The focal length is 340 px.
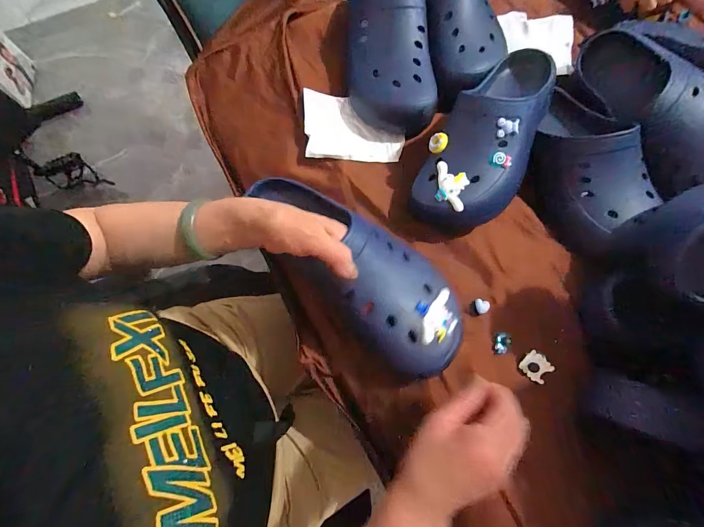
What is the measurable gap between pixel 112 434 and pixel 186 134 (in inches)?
48.63

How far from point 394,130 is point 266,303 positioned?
330 millimetres

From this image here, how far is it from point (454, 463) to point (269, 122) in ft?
1.657

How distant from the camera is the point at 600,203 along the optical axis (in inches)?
16.34

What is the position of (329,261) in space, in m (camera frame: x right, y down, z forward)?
(-0.021, -0.002, 0.314)

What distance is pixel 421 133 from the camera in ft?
1.630

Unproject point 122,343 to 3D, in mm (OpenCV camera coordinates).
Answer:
(-171, 59, 256)

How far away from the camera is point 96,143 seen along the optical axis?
3.990ft

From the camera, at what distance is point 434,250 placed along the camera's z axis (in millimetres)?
439

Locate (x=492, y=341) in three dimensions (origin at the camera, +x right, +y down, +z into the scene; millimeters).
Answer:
(167, 92, 407)

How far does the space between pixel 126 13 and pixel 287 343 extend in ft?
5.384

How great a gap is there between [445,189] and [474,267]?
0.356 ft

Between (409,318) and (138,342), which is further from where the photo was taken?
(409,318)

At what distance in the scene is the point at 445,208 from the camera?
15.84 inches

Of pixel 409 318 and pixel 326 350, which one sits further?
pixel 326 350

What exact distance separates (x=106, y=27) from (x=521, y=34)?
1.604m

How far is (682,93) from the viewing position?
411mm

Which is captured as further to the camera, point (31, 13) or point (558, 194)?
point (31, 13)

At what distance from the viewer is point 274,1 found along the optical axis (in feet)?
1.994

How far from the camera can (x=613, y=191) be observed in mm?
406

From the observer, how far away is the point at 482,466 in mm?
269

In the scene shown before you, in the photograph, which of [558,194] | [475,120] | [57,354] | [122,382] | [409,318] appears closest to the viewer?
[57,354]

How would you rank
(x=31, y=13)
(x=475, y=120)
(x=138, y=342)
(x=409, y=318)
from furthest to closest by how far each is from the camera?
1. (x=31, y=13)
2. (x=475, y=120)
3. (x=409, y=318)
4. (x=138, y=342)
